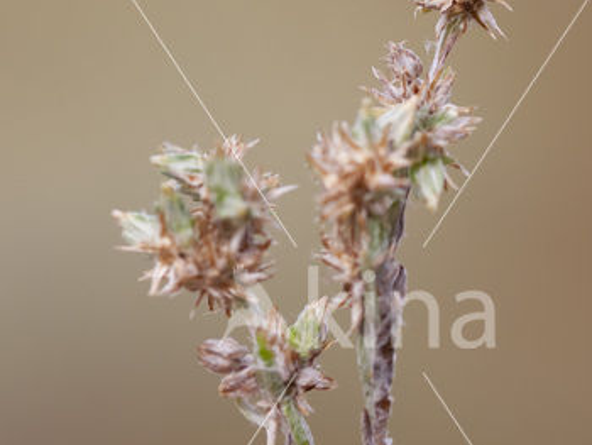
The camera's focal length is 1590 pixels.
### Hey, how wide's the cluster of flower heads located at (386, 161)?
0.6 centimetres

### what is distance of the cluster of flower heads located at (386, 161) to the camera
7.2 centimetres

